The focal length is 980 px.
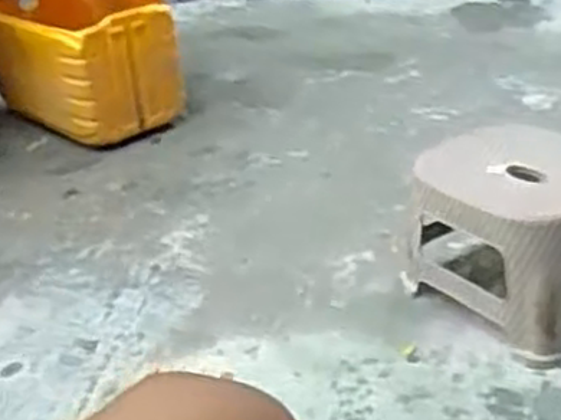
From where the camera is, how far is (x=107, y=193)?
167.8cm

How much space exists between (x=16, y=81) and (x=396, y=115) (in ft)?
2.455

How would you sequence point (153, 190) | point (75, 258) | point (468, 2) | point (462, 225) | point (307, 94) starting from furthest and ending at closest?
point (468, 2), point (307, 94), point (153, 190), point (75, 258), point (462, 225)

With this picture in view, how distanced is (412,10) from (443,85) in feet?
1.686

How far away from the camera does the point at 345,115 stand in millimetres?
1914

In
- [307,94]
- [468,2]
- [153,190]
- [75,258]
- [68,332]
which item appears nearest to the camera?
[68,332]

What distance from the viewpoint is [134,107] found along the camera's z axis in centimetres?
181.2

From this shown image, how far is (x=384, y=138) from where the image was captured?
5.839 feet

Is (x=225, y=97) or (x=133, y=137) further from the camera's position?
(x=225, y=97)

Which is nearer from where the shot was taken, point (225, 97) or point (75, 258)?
point (75, 258)

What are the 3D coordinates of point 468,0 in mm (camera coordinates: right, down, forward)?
(479, -535, 2504)

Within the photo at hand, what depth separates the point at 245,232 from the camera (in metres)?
1.512

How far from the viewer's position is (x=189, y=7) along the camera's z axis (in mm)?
2560

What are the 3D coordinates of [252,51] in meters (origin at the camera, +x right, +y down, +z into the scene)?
(-0.066, -0.373, 2.296)

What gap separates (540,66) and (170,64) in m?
0.770

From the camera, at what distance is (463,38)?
2.236 meters

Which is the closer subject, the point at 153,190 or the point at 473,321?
the point at 473,321

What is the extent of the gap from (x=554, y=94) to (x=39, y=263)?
1.027m

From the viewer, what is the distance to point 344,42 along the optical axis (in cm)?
230.7

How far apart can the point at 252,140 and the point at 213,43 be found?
1.885ft

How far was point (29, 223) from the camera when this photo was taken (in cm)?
159.8

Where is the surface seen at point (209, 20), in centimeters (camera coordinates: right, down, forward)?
(-18.0, -47.7, 246.6)

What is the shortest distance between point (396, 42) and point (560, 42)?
1.177 ft
